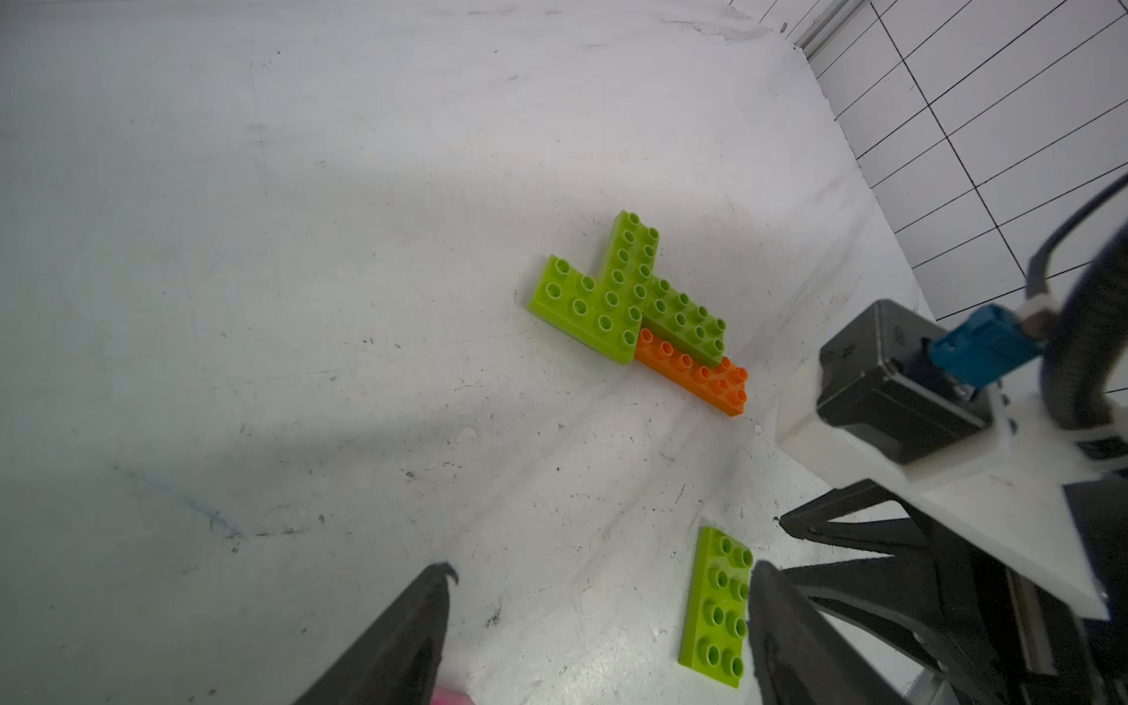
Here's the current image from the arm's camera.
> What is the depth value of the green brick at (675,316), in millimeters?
245 mm
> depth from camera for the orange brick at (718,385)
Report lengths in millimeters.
253 mm
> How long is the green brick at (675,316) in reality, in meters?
0.061 m
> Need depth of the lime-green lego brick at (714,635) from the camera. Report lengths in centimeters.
19.7 cm
